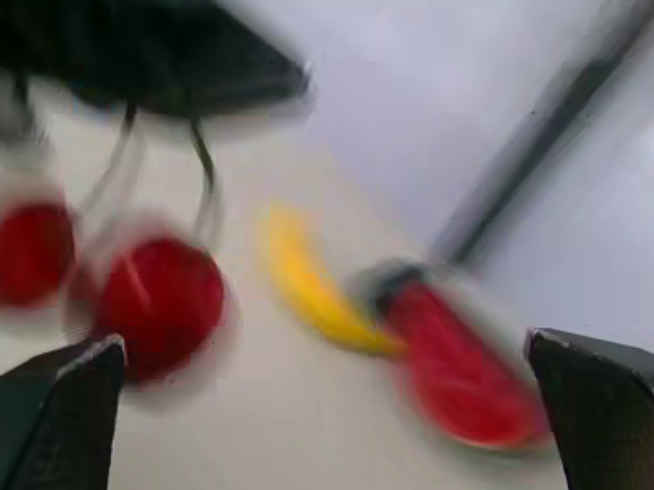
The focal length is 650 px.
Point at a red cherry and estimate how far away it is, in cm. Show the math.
Pixel: (25, 259)
Edges: (25, 204), (25, 308)
Apparent span = 308 − 204 = 104 px
Actual span ≈ 2.2 cm
Distance = focal length × actual span / apparent span = 650 × 2.2 / 104 = 13.8 cm
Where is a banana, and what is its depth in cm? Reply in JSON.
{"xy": [300, 278], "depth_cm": 51.1}
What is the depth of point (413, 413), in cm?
48.2
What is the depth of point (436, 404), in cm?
45.8
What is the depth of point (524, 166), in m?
0.78
